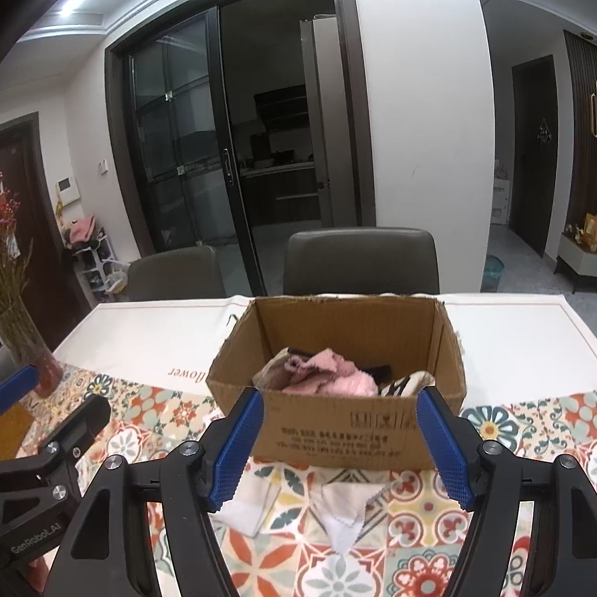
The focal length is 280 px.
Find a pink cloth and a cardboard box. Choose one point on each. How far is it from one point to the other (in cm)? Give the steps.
Pink cloth: pixel (329, 374), depth ≈ 30.9 cm
Cardboard box: pixel (408, 334), depth ≈ 34.6 cm
Difference in the image plane ≈ 10.5 cm
Depth difference = 34.6 - 30.9 = 3.7 cm
Distance = √(difference in the image plane² + depth difference²) = √(10.5² + 3.7²) = 11.1 cm
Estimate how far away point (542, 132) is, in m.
1.81
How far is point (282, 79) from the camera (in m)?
2.37
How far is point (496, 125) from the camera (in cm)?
252.9
